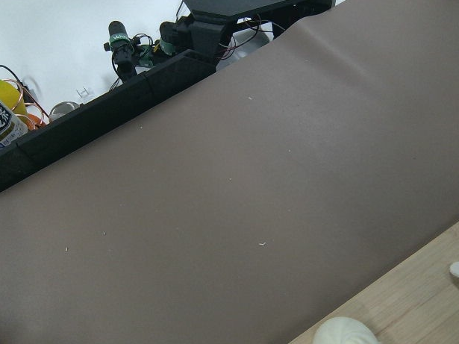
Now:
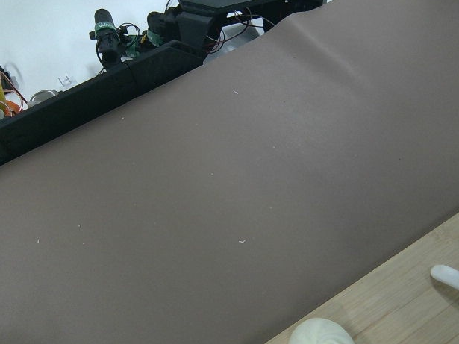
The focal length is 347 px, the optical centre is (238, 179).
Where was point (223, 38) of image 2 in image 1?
[234, 44]
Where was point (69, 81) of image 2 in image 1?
[87, 93]
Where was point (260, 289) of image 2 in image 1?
[282, 289]
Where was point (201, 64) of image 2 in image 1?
[214, 72]
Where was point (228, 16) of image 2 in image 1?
[237, 22]
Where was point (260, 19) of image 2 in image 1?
[269, 23]
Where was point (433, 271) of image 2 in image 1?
[452, 268]
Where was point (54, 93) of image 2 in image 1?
[73, 105]
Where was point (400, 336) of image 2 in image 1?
[422, 333]
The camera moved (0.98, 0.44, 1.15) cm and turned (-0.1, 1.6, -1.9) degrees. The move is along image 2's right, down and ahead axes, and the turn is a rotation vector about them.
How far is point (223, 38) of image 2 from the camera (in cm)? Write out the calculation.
Match in image 1: (234, 44)
Lens distortion: small
With the camera's turn undone = (234, 44) rotated by (0.1, -1.6, 1.9) degrees = (229, 43)
Disparity in x = 229 − 223 = 6 px, too small to triangulate
Depth by eye ≈ 62.6 cm
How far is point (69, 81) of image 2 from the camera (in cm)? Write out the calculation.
Match in image 1: (87, 93)
Lens distortion: small
With the camera's turn undone = (87, 93) rotated by (0.1, -1.6, 1.9) degrees = (78, 86)
Disparity in x = 78 − 69 = 9 px, too small to triangulate
Depth by eye ≈ 57.7 cm
